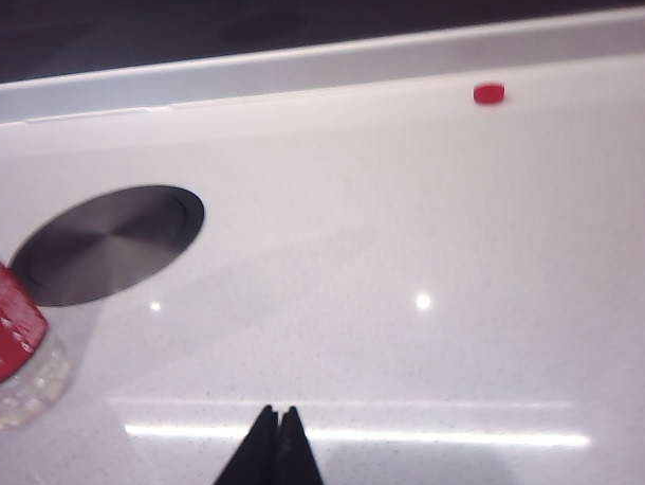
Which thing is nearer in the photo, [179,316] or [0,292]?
[0,292]

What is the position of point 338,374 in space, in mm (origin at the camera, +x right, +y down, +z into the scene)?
(9, 75, 276)

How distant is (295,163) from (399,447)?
0.32m

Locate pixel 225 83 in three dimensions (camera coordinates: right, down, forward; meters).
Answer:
(-0.127, -0.210, 0.635)

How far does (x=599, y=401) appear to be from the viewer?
0.24 meters

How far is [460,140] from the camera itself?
475mm

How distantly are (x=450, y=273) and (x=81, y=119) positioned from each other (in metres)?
0.59

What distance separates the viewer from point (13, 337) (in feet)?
0.85

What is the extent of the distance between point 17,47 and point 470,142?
61.9 centimetres

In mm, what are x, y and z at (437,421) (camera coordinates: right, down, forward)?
(58, 91, 244)

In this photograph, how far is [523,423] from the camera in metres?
0.24

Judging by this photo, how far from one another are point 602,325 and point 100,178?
0.48 meters

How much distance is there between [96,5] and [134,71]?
0.288 ft

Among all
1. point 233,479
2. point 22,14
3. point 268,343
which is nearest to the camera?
point 233,479

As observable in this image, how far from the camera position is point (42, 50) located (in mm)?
662

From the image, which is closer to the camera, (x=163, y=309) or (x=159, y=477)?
(x=159, y=477)

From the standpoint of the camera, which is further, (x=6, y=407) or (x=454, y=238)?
(x=454, y=238)

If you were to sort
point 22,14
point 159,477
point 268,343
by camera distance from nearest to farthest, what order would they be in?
point 159,477
point 268,343
point 22,14

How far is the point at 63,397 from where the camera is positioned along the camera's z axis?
0.29 m

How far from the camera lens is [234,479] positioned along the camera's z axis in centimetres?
7.2

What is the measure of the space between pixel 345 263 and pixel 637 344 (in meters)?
0.18

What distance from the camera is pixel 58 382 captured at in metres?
0.29

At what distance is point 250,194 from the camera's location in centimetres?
45.3
